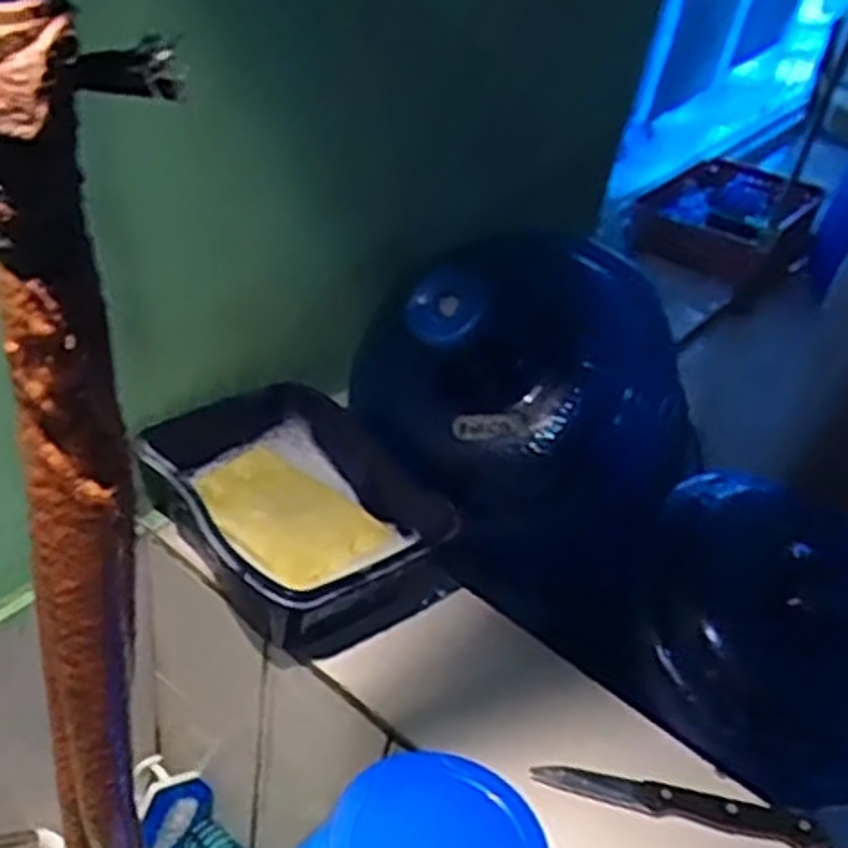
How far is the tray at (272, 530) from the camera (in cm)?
74.1
